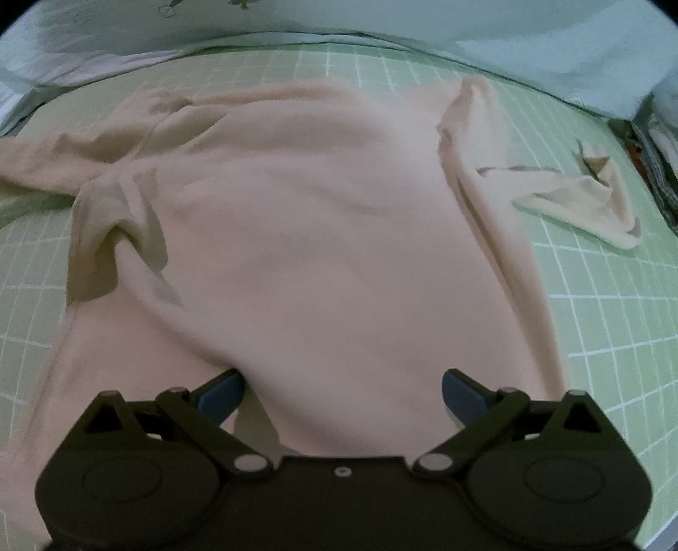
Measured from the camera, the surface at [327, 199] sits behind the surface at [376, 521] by 7 in.
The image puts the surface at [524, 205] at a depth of 10 in.
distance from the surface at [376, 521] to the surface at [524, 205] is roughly 11 in
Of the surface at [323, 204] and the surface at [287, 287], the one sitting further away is the surface at [323, 204].
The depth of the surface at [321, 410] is 6 in.
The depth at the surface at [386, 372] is 6 in.
